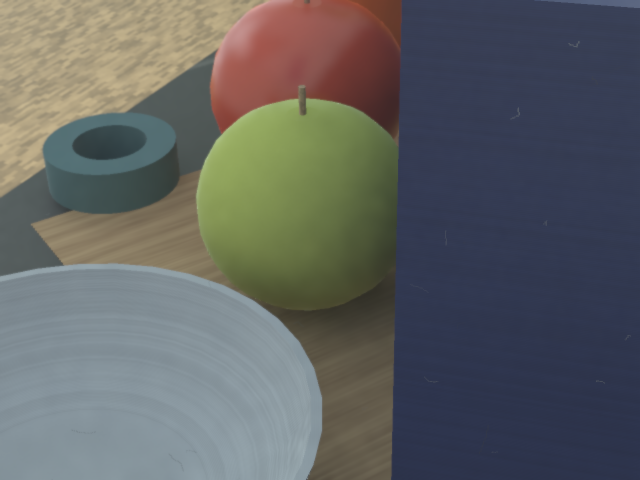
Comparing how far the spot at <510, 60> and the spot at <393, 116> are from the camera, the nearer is the spot at <510, 60>.
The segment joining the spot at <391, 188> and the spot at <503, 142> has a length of 159mm.
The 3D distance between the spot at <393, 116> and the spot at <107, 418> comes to 176mm.
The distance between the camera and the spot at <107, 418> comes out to 347mm.
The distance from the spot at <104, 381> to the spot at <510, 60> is 203mm.
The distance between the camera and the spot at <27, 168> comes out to 2440mm.
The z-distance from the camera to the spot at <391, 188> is 369mm.
